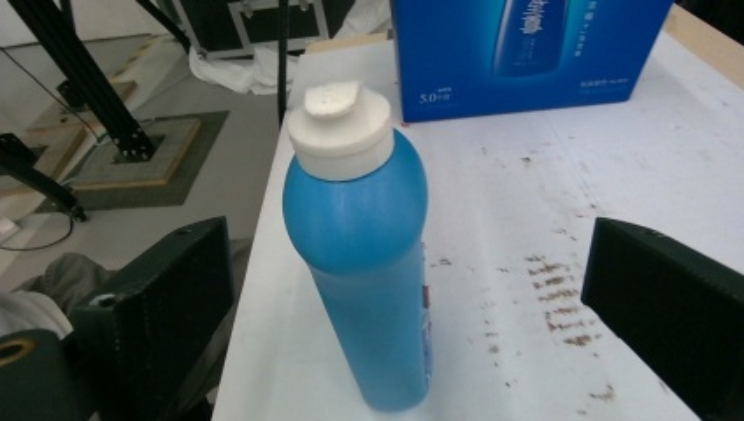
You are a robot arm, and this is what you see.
> Is the width of the white cap near (339, 127) greater than 4 centimetres?
No.
> On the screen, which way vertically is the white cap near (339, 127) from the cardboard box near (499, 57)? Up or down?
Down.
> To put the cardboard box near (499, 57) where the white cap near (339, 127) is, should it go right or left in the photo?
Left.
